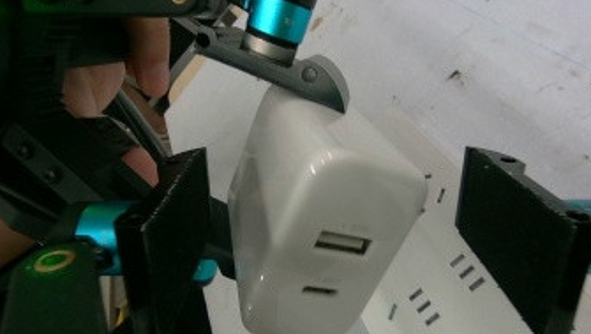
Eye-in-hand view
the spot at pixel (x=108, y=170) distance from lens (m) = 0.100
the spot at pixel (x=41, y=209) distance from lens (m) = 0.099
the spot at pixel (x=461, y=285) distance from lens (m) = 0.170
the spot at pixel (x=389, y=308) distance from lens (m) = 0.188
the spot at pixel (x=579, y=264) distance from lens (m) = 0.077
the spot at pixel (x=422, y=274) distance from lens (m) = 0.183
